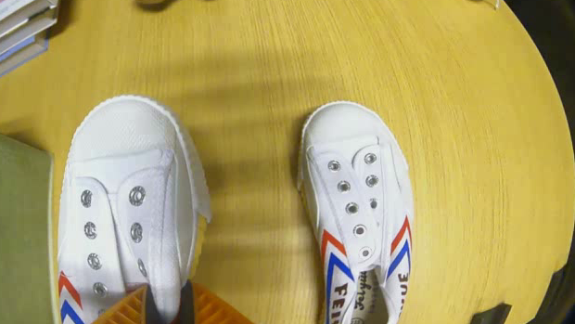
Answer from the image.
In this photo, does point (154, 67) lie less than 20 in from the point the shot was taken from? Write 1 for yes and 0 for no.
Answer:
1
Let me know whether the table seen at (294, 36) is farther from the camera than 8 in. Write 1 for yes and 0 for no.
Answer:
1
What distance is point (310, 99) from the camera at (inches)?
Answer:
11.4 in
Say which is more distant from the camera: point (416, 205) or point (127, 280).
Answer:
point (416, 205)
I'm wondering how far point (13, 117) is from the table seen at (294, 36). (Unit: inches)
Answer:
15.6 in
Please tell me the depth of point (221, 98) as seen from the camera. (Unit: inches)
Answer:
11.6 in
